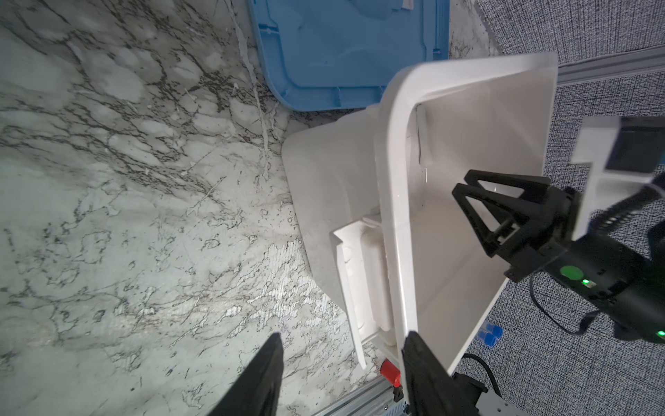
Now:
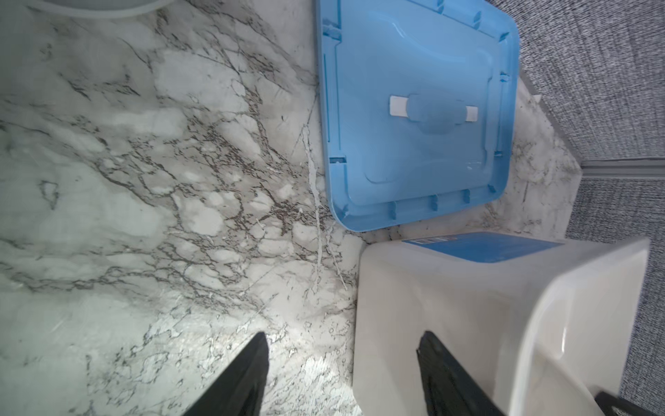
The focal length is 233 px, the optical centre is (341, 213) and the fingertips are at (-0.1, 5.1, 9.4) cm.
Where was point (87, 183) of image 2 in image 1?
out of view
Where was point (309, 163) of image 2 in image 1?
[237, 30]
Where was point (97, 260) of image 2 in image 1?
out of view
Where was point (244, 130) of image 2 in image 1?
out of view
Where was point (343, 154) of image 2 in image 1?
[273, 22]
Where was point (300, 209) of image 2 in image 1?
[235, 84]
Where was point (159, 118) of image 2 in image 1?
out of view
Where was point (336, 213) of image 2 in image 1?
[277, 90]
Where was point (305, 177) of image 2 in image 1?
[235, 47]
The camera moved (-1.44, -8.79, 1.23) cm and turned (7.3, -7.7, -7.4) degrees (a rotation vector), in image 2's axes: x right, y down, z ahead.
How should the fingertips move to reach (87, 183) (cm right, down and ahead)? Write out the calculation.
Same point in image 1: out of view, so can't triangulate
Depth by eye ≈ 14.8 cm
Right of the camera ≈ -16.3 cm
Down from the camera ≈ -1.8 cm
Offset = (right, down, depth) - fingertips = (-16.3, -1.8, 14.8) - (-0.1, 5.1, 9.4) = (-16.2, -6.9, 5.4) cm
Would the fingertips close on that exact spot? no
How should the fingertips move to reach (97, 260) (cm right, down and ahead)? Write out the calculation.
Same point in image 1: out of view, so can't triangulate
Depth by eye ≈ 15.5 cm
Right of the camera ≈ -16.4 cm
Down from the camera ≈ 2.9 cm
Offset = (right, down, depth) - fingertips = (-16.4, 2.9, 15.5) - (-0.1, 5.1, 9.4) = (-16.3, -2.2, 6.1) cm
Would the fingertips close on that exact spot? no
